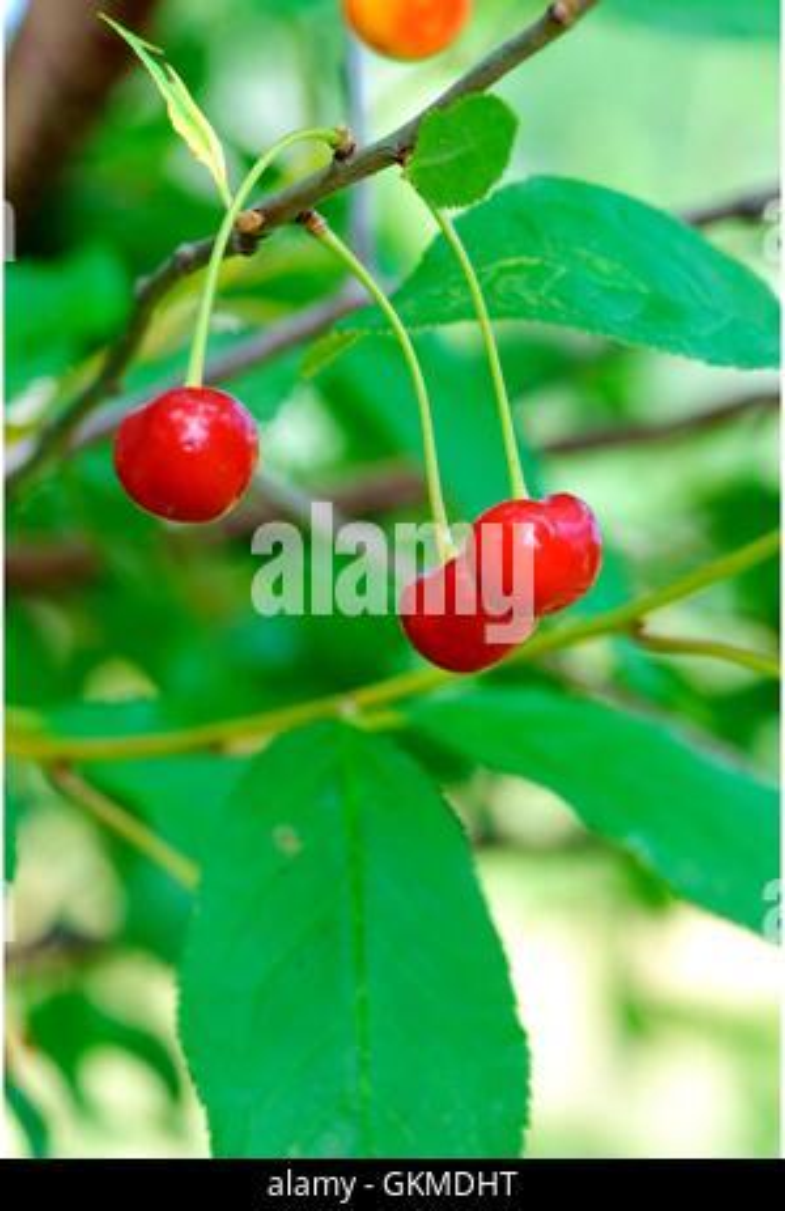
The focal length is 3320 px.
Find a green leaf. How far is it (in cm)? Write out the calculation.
Location: (349, 966)
Edges: (302, 731), (385, 1154)
Span in the image = sqrt((385 - 302)^2 + (1154 - 731)^2) = 431 px
Real span ≈ 6.7 cm
Depth = focal length * real span / span in the image = 3320 * 6.7 / 431 = 51.6 cm
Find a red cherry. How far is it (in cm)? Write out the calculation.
Location: (187, 453)
Edges: (119, 477), (255, 430)
Span in the image = sqrt((255 - 119)^2 + (477 - 430)^2) = 144 px
Real span ≈ 1.8 cm
Depth = focal length * real span / span in the image = 3320 * 1.8 / 144 = 41.5 cm
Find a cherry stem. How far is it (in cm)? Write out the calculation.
Location: (414, 377)
Edges: (320, 215), (453, 553)
Span in the image = sqrt((453 - 320)^2 + (553 - 215)^2) = 363 px
Real span ≈ 4.6 cm
Depth = focal length * real span / span in the image = 3320 * 4.6 / 363 = 42.1 cm
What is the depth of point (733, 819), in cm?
56.8
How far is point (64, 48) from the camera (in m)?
0.711
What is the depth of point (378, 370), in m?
0.641
